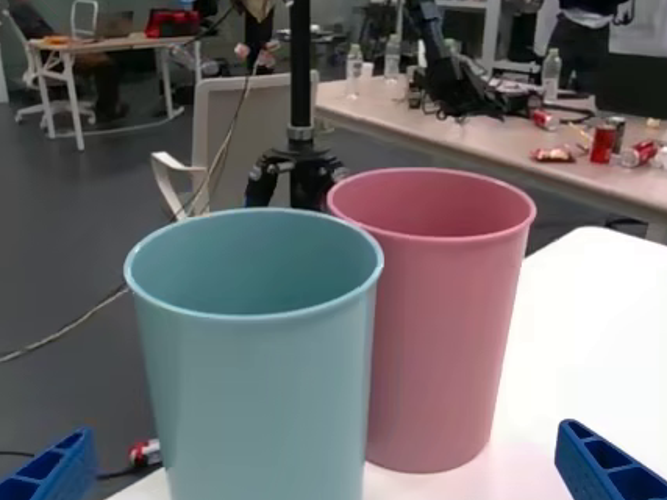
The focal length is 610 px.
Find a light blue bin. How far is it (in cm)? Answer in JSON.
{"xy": [256, 358], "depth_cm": 33.6}
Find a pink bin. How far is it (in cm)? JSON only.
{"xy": [444, 303], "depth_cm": 44.4}
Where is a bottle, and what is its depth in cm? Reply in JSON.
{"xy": [552, 71], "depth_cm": 240.1}
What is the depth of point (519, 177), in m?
1.702
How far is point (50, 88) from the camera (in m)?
5.126
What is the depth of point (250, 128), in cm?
196.0
